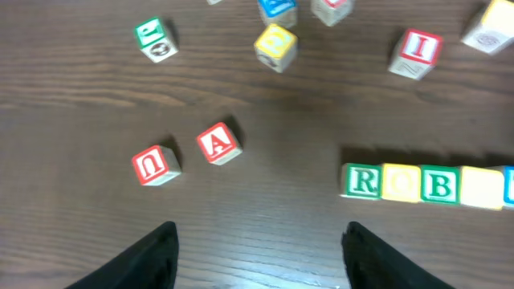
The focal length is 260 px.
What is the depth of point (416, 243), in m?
0.236
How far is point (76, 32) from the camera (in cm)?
33.0
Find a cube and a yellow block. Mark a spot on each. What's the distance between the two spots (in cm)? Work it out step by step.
Cube: at (275, 43), depth ≈ 25.4 cm
Yellow block: at (400, 175), depth ≈ 21.9 cm
Offset in the image plane ≈ 16.1 cm
Depth offset = 25.4 - 21.9 = 3.5 cm
Total distance = √(offset in the image plane² + depth offset²) = √(16.1² + 3.5²) = 16.5 cm
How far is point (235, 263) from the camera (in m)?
0.255
